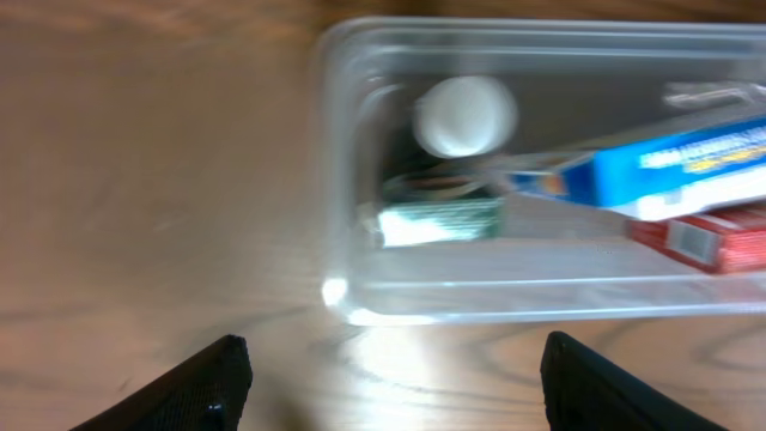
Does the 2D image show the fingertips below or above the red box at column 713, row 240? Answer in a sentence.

The fingertips appear below the red box at column 713, row 240 in the 2D image.

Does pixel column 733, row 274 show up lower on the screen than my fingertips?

No.

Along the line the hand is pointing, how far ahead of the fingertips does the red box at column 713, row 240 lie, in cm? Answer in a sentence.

The remaining forward travel before the fingers are even with the red box at column 713, row 240 is 11.5 cm.

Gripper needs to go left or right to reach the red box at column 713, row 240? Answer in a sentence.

Measured against the claw, the red box at column 713, row 240 lies right.

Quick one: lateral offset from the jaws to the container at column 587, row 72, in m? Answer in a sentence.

The side-to-side move that centers the gripper on the container at column 587, row 72 is 0.135 m right.

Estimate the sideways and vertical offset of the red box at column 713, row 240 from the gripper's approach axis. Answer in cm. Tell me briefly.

Move the gripper 18.2 cm right and 3.3 cm down.

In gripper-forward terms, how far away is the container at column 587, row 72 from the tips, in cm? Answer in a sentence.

The container at column 587, row 72 lies ahead of the gripper tips, along the gripper axis, by 20.5 cm.

